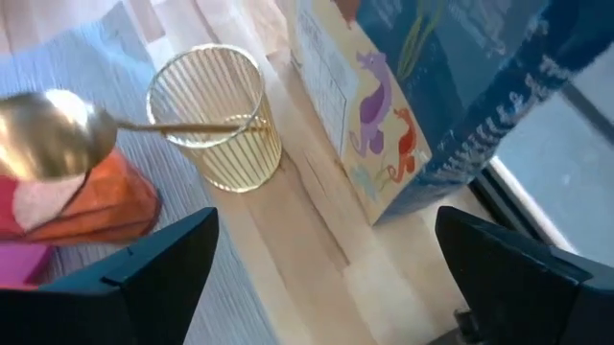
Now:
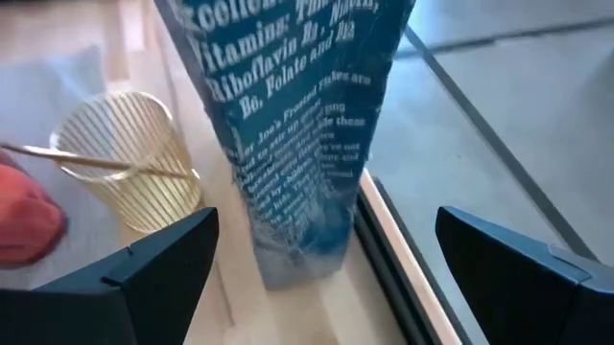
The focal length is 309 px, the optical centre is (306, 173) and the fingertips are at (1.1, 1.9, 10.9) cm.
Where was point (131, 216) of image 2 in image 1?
[224, 177]
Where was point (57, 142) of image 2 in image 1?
[150, 109]
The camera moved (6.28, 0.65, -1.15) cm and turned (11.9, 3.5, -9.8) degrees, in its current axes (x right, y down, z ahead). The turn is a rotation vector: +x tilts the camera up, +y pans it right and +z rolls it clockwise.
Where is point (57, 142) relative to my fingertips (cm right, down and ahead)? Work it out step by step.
Same point in image 1: (150, 109)
Lens distortion: small
With the camera's turn undone = (150, 109) rotated by (-11.9, -3.5, 9.8) degrees = (139, 146)
Shift in x = 139 - 57 = 82 px
Pixels from centre = 139 - 306 = -167 px
Depth = (focal length * move right - pixels from centre * move ahead) / shift = (309 * 6.28 - (-167) * (-1.15)) / 82 = (1940.52 - 192.05) / 82 = 1748.47 / 82 = 21.3 cm
Right of the camera: about -17.4 cm
Down from the camera: about -2.2 cm
Offset = (right, down, depth) - fingertips = (-17.4, -2.2, 21.3) - (1.1, 1.9, 10.9) = (-18.5, -4.1, 10.4) cm
If I closed now, would that point be between the fingertips? no
